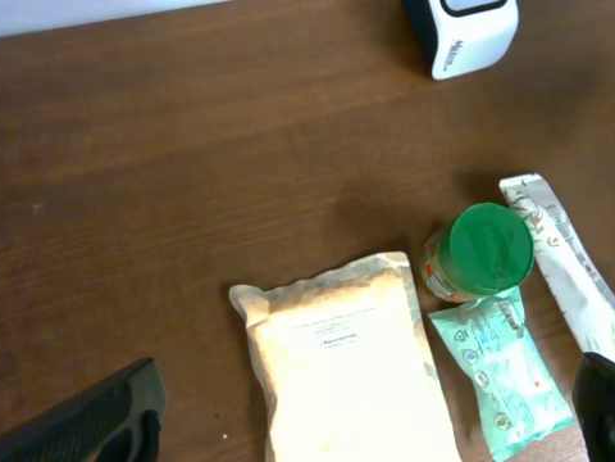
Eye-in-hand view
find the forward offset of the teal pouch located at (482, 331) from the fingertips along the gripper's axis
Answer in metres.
Something like 0.194 metres.
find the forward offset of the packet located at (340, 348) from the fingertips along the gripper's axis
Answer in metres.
Something like 0.181 metres.
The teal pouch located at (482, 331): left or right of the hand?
Hmm, right.
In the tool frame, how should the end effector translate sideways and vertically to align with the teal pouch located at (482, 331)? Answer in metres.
Move the gripper 0.090 metres right and 0.147 metres down.
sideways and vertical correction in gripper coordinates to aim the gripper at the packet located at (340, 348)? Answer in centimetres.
The in-plane displacement from the gripper axis to the packet located at (340, 348) amounts to 2.4 centimetres left and 15.2 centimetres down.
